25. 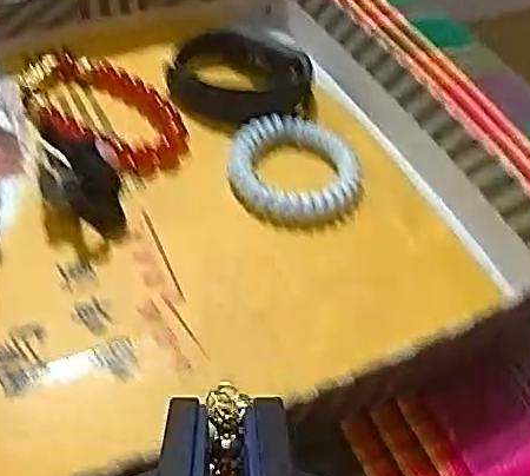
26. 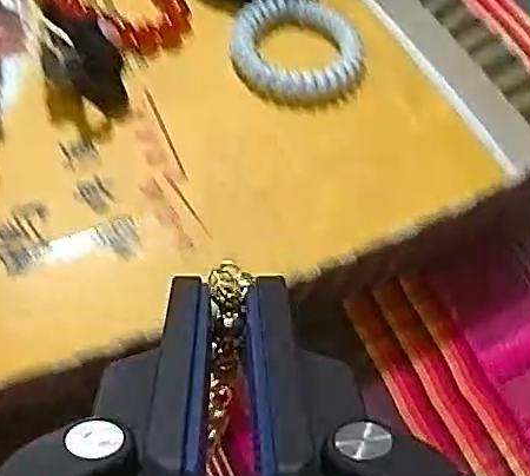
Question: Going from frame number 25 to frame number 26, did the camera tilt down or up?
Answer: down

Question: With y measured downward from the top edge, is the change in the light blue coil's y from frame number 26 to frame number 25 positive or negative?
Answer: positive

